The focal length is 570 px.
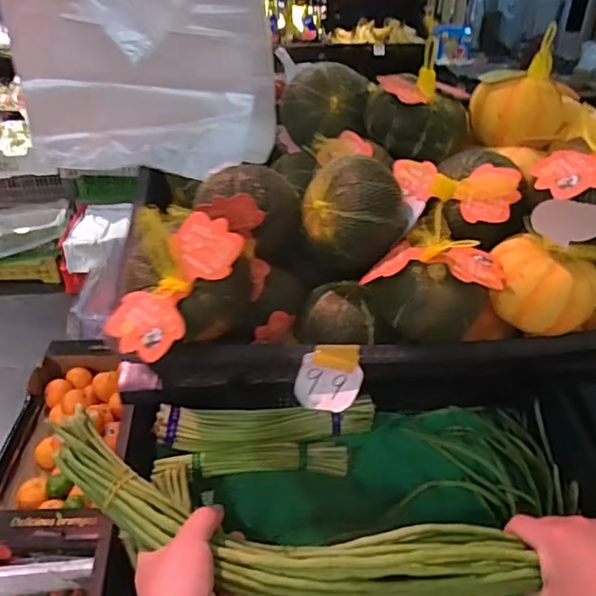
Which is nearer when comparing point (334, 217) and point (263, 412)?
point (334, 217)

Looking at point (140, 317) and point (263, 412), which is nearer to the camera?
point (140, 317)

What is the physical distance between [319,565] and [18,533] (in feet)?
2.702

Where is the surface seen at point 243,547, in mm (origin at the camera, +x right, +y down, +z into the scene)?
(-46, 209, 475)

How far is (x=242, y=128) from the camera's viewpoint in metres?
0.672

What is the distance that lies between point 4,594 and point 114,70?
92.8 centimetres

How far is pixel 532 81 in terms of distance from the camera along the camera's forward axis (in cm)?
65.2

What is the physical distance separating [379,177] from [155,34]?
32.6 cm

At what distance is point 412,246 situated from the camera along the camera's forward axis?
520 millimetres

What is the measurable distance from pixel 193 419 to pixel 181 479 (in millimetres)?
86

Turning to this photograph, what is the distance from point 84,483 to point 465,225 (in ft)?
1.395

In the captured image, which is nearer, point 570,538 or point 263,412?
point 570,538

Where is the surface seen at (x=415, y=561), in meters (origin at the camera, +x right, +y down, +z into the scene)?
(0.093, 0.209, 0.449)

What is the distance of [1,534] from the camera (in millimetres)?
1046

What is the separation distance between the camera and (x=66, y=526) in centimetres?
104.3

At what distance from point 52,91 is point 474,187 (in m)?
0.507

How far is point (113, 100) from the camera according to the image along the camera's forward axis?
0.698 metres

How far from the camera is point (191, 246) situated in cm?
49.1

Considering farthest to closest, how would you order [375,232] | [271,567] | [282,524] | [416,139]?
[282,524], [416,139], [375,232], [271,567]

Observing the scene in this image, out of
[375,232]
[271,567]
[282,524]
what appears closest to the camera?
[271,567]

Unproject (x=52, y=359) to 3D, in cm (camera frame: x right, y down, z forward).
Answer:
(-63.0, 15.7, 145.3)

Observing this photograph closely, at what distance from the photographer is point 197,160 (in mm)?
699

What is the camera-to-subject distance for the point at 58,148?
73.6 centimetres
